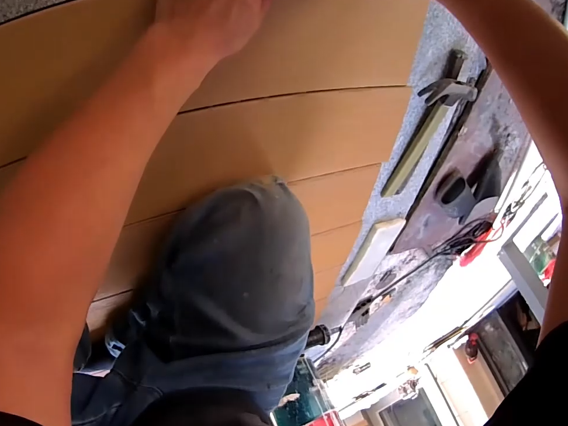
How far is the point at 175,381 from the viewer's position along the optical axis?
0.354 m

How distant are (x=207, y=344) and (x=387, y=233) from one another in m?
0.566

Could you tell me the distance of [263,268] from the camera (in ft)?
1.344

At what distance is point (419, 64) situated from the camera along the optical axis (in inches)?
20.68

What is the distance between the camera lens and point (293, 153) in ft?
1.637

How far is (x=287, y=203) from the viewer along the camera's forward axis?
1.384 ft

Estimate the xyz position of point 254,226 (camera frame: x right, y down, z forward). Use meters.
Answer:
(-0.033, 0.015, 0.406)

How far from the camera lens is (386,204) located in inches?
30.91

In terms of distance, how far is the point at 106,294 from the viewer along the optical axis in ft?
1.730

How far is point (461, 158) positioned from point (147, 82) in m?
0.873

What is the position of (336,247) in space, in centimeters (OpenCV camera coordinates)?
(11.8, 7.5, 79.6)

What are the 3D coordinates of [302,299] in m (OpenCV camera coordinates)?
(0.025, 0.108, 0.448)

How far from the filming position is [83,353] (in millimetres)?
434

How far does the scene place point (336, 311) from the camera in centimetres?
115.1

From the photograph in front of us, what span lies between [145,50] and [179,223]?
0.259 metres
